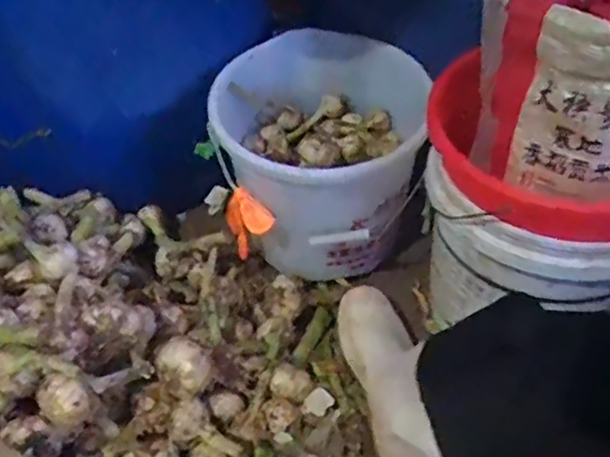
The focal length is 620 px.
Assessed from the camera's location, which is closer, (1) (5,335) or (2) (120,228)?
(1) (5,335)

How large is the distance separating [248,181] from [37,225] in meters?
0.27

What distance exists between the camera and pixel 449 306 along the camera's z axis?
73.9 centimetres

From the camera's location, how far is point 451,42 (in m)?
0.77

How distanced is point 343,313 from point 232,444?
21.3cm

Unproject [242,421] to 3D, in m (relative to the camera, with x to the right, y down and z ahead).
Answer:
(-0.069, 0.213, 0.680)

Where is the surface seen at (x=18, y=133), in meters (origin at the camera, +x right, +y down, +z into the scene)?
(-0.386, -0.128, 0.828)

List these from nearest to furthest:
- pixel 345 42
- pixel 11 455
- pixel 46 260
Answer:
pixel 11 455 → pixel 46 260 → pixel 345 42

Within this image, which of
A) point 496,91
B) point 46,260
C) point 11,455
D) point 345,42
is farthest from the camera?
point 345,42

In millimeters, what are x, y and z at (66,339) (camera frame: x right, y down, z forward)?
(-229, 106, 590)

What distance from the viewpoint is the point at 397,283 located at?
33.26 inches

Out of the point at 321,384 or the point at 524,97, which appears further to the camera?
the point at 321,384

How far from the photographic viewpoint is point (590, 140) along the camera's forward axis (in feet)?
1.83

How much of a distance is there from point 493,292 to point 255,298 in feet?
1.03

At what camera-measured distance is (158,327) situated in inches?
28.62

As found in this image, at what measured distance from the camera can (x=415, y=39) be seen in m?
0.81

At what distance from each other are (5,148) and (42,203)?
92mm

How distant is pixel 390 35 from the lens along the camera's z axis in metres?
0.84

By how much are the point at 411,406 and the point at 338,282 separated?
0.26 metres

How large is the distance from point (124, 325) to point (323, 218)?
259mm

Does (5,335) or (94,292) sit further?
(94,292)

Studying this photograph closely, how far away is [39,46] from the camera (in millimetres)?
742

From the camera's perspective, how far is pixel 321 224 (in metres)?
0.75
